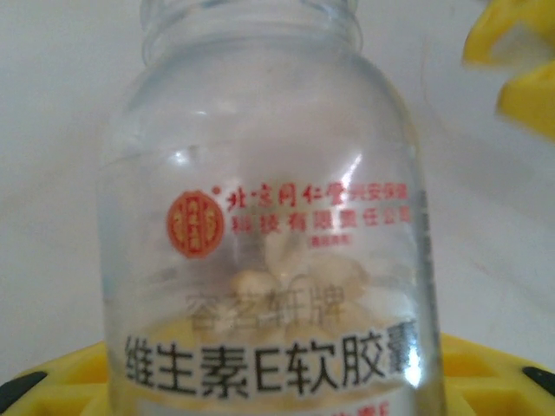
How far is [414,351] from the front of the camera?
0.072m

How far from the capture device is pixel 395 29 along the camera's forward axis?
18.21 inches

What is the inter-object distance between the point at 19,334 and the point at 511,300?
0.370 metres

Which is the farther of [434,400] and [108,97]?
[108,97]

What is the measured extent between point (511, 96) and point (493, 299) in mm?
215

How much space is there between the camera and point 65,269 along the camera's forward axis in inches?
9.44

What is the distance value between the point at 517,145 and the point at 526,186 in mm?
59

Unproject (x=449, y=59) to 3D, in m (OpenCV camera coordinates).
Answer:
(0.229, -0.197, 0.450)

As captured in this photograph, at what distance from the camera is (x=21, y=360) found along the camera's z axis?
0.209 m

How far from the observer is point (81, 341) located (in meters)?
0.220

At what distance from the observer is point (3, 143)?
280 millimetres

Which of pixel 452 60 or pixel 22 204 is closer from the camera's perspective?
pixel 22 204

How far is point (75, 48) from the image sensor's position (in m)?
0.346

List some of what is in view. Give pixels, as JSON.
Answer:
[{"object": "clear glass bottle", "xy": [269, 224]}]

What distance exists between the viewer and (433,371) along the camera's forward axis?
0.215 ft

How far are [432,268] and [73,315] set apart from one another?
27.4cm

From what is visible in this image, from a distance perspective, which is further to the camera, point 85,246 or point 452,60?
point 452,60

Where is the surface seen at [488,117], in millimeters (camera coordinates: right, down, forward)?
(251, -107, 402)
